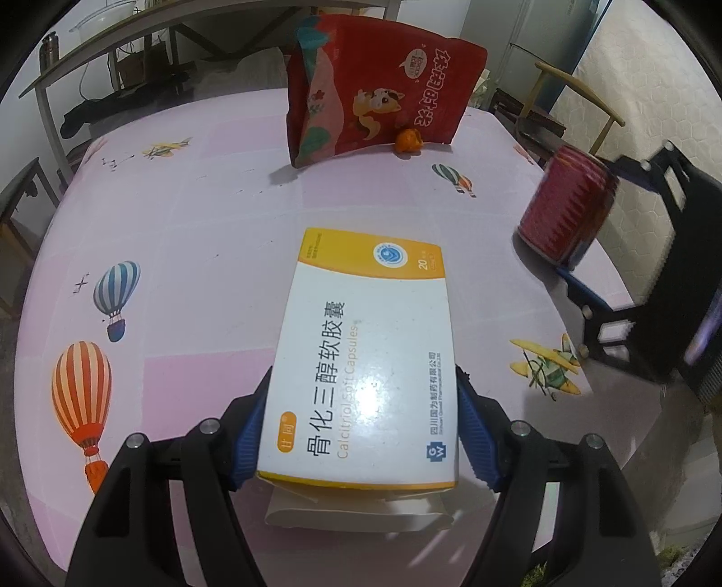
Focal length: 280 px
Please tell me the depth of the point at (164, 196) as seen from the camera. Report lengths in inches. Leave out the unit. 6.9
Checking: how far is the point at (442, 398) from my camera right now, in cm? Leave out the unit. 9.5
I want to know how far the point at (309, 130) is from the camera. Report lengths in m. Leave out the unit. 0.179
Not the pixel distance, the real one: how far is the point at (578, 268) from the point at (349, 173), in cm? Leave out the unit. 23.5
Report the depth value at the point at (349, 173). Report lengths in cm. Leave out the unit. 21.5
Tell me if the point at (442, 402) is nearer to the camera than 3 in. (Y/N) N
